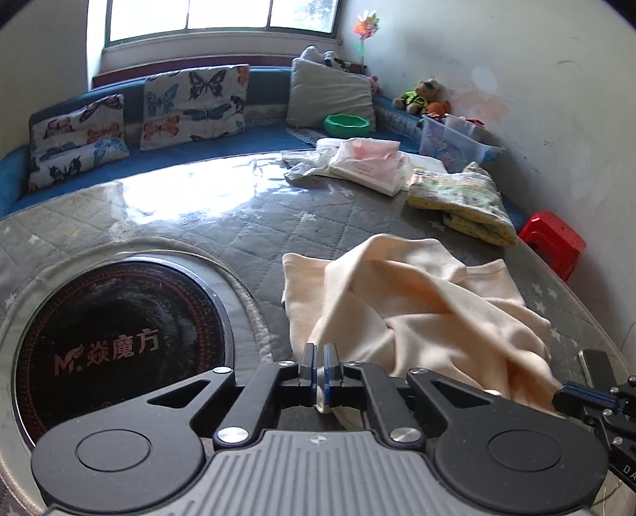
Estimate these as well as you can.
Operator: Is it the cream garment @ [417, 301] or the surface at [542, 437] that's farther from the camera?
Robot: the cream garment @ [417, 301]
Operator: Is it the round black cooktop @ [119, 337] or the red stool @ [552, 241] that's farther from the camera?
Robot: the red stool
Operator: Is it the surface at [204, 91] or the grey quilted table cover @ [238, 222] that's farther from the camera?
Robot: the surface at [204, 91]
